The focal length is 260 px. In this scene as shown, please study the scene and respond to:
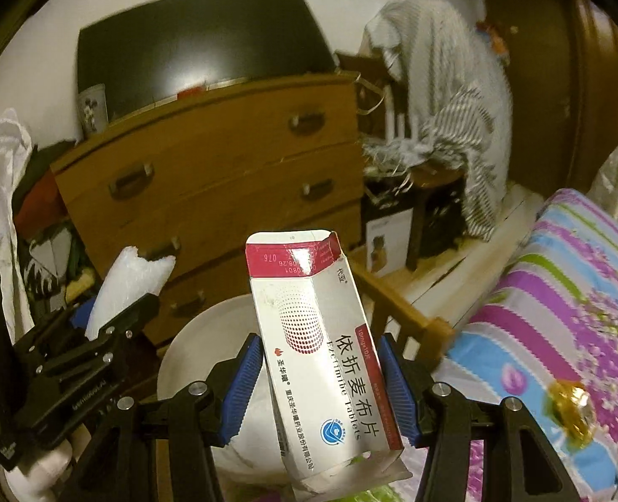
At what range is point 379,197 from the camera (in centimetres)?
90.8

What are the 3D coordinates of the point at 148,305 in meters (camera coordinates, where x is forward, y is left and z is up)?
(0.148, 0.109, -0.034)

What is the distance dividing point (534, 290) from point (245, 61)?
3.072ft

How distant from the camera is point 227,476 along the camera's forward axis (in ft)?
0.568

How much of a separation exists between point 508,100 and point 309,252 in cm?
210.0

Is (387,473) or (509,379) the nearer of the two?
(387,473)

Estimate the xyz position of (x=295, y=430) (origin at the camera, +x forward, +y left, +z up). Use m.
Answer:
(0.083, 0.006, -0.069)

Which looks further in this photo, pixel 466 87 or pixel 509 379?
pixel 466 87

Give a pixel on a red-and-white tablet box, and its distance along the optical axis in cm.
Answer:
[321,364], 10.5 cm

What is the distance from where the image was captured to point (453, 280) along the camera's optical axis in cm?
102.0

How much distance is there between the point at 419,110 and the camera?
1.031 m

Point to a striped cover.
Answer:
(573,314)

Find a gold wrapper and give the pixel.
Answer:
(569, 411)

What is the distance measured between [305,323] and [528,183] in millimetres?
2671

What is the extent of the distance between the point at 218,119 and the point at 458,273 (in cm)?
111.2

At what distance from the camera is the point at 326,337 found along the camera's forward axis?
115mm

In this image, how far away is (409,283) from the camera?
1042 mm

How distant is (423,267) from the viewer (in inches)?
43.45

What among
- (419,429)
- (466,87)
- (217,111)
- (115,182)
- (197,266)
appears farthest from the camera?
(466,87)

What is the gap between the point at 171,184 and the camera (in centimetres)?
49.4

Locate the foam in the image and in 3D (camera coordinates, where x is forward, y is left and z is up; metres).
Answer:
(129, 280), at (0.163, 0.138, -0.019)
